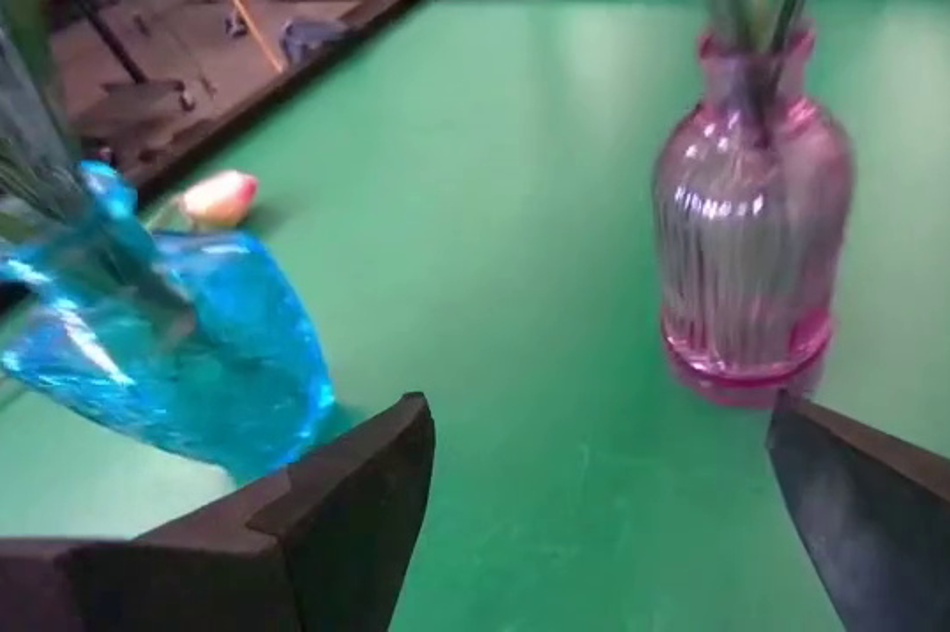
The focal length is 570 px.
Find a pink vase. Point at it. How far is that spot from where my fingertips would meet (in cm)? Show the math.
Where the fingertips would meet: pixel (605, 419), depth ≈ 11.0 cm
Pink vase: pixel (753, 175), depth ≈ 15.5 cm
Ahead = object depth - fingertip depth = 15.5 - 11.0 = 4.5 cm
Right of the fingertips ≈ 4.4 cm
Down from the fingertips ≈ -5.8 cm
Total distance = √(ahead² + right² + down²) = √(4.5² + 4.4² + (-5.8)²) = 8.6 cm
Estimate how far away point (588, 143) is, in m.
0.368
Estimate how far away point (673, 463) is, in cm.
20.8
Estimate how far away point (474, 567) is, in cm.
19.8
